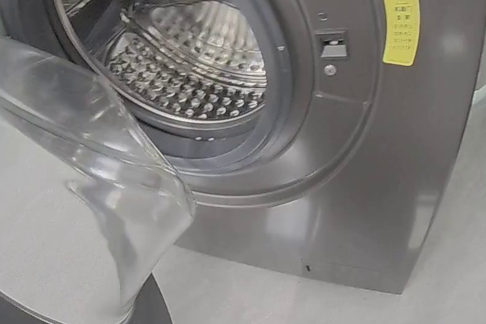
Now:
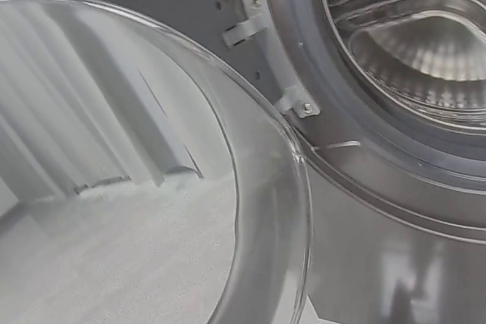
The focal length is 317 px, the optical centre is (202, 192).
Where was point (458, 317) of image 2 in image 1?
[204, 242]
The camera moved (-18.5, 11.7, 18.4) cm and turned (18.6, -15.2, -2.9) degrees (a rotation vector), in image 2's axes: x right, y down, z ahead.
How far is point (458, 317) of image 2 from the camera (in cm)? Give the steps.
Same point in image 1: (204, 242)
Lens distortion: too large to triangulate
Depth by eye ≈ 32.1 cm
